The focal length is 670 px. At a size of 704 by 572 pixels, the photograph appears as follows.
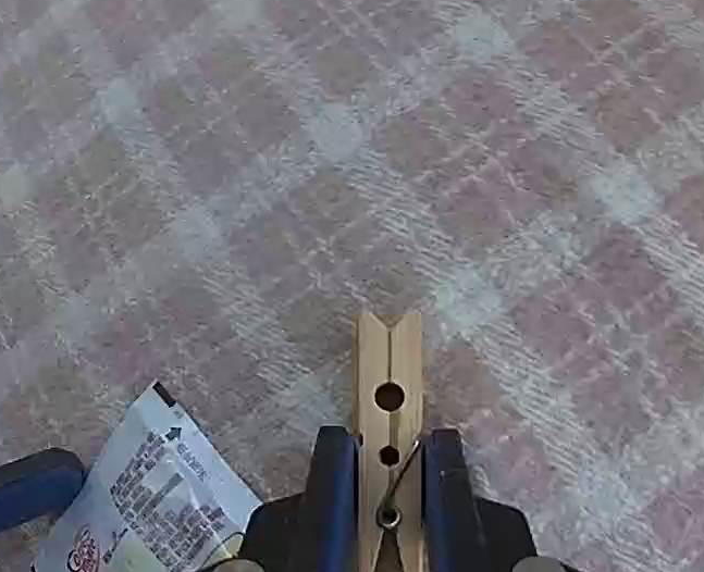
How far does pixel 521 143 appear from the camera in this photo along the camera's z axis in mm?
135

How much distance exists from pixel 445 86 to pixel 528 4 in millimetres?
29

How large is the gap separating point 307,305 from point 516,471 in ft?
0.177

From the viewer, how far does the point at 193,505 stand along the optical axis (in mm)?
136

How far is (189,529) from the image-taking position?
135 mm

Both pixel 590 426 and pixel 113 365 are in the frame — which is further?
pixel 113 365

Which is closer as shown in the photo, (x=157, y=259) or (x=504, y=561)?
(x=504, y=561)

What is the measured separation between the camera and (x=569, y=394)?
12.2cm

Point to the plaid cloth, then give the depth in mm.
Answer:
(547,39), 138 mm

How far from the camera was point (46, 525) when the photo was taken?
14.5 cm

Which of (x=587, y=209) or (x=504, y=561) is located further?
(x=587, y=209)

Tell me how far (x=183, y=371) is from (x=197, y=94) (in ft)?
0.221

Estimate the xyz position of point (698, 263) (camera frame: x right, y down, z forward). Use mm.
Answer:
(68, -4, 120)

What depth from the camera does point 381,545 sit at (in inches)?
4.87

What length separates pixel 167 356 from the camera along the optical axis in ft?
0.478

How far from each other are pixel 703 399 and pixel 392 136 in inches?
3.32

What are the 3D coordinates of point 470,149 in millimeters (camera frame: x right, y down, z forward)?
(25, -29, 137)

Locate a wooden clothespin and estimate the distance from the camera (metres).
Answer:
[390,463], 0.125 metres

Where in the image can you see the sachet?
(135, 519)

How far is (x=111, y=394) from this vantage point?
0.147m
